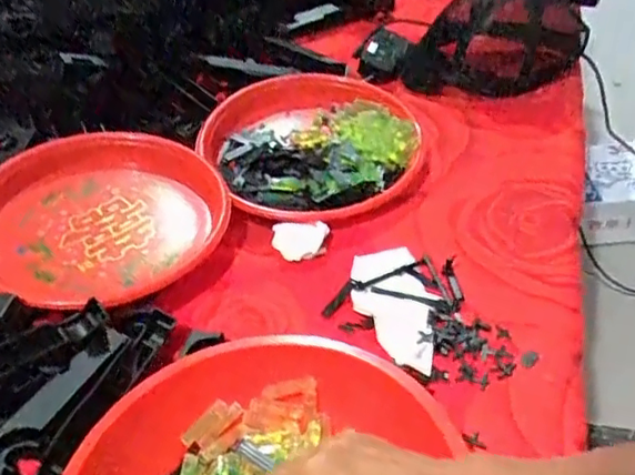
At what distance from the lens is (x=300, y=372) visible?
48.2cm

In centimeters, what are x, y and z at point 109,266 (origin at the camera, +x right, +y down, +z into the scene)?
(-20.1, 2.8, 62.8)

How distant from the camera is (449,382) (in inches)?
20.86

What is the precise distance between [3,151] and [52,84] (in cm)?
10.9

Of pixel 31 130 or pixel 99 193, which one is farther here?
pixel 31 130

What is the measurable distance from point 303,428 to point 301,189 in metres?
0.298

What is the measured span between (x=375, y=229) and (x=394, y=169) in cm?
9.2

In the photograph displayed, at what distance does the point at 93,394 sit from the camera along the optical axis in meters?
0.520

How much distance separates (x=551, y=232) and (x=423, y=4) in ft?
2.034

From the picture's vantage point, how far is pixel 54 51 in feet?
2.741

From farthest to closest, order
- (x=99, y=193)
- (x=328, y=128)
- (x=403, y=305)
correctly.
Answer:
1. (x=328, y=128)
2. (x=99, y=193)
3. (x=403, y=305)

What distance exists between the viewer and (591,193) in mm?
1323

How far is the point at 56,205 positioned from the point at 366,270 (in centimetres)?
33.4

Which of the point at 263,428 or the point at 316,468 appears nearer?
the point at 316,468

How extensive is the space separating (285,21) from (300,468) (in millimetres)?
877

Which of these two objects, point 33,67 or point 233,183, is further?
point 33,67

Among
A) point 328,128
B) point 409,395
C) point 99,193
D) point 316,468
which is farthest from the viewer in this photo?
point 328,128

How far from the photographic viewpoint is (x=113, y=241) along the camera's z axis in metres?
0.657

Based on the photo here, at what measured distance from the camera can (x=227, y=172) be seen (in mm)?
745

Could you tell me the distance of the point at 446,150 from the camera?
0.753 metres

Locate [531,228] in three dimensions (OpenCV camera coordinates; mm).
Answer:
(219, -10, 667)

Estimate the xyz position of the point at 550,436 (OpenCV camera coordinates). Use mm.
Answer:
(178, 153, 499)

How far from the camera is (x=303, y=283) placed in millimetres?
624
